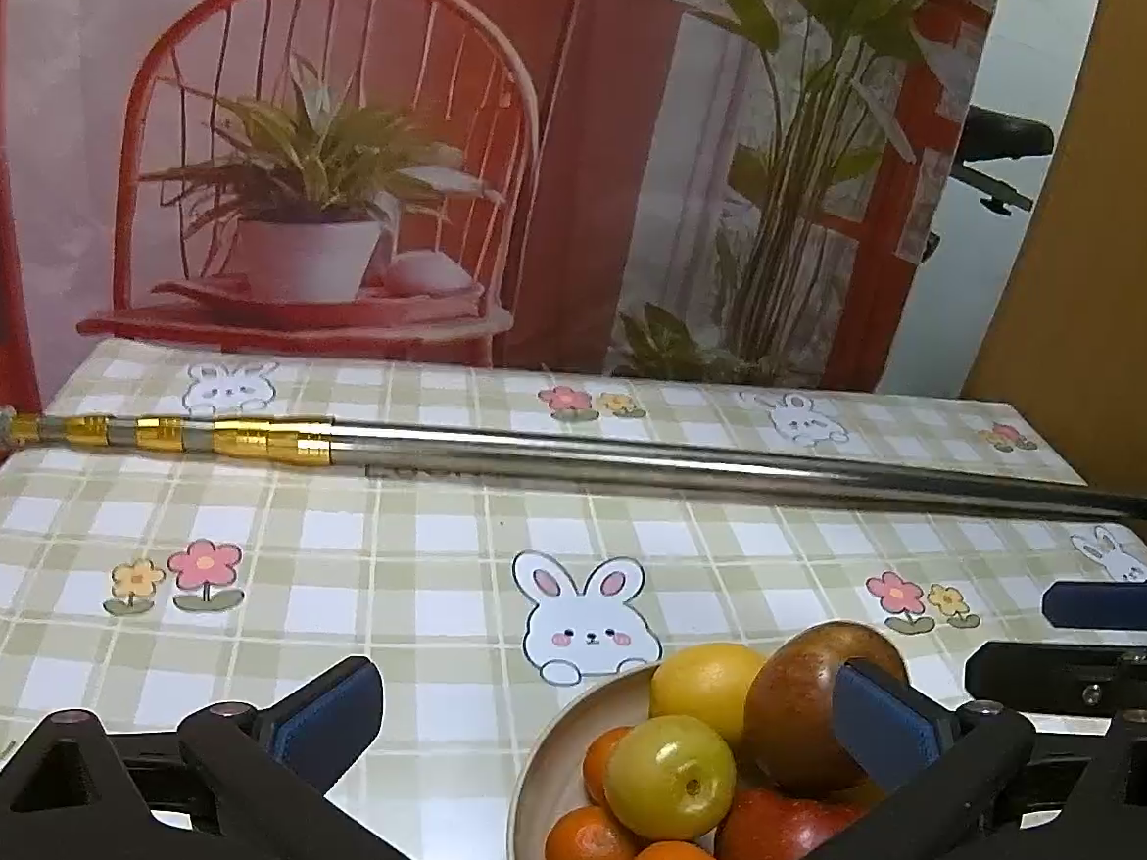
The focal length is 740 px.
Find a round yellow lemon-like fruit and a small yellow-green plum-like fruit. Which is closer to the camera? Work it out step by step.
Round yellow lemon-like fruit: pixel (707, 688), depth ≈ 29.1 cm
Small yellow-green plum-like fruit: pixel (668, 780), depth ≈ 23.7 cm
Comparison: 23.7 < 29.1
Closer: small yellow-green plum-like fruit
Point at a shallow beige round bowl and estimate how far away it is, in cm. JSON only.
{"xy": [591, 712], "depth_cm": 30.6}
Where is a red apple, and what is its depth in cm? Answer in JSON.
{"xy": [778, 829], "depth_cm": 23.0}
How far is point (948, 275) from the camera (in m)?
1.16
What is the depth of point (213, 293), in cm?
64.1
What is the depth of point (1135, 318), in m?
0.62
